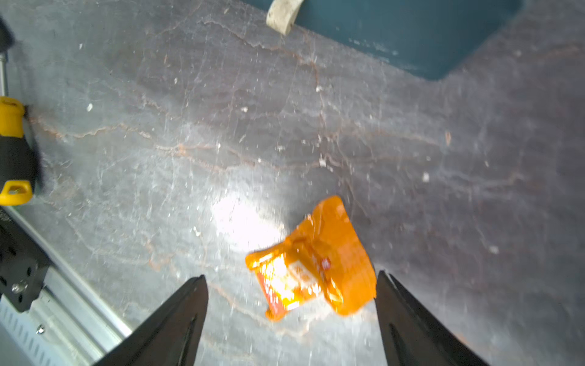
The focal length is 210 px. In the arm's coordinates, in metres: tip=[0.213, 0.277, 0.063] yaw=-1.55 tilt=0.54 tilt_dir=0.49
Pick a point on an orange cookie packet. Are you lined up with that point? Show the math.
Orange cookie packet: pixel (320, 262)
Going straight down, the gripper lands at: (305, 261)
Offset right in the image ~ 0.009 m
Offset up in the image ~ 0.001 m
Image right, in the arm's axes = (cos(yaw), sin(yaw)) = (cos(-1.55), sin(-1.55)) = (0.021, -1.000)
Image up, in the arm's axes = (-sin(yaw), cos(yaw)) = (1.000, 0.021)
Move = offset right * image right + offset up * image up = 0.009 * (0.021, -1.000) + 0.001 * (1.000, 0.021) = (0.001, -0.009) m
Target = tip + move = (0.213, 0.277) + (0.001, -0.009) = (0.214, 0.268) m
Distance to move = sqrt(0.001**2 + (-0.009)**2) = 0.009 m
Lined up (within 0.02 m)? 0.009 < 0.02, so yes
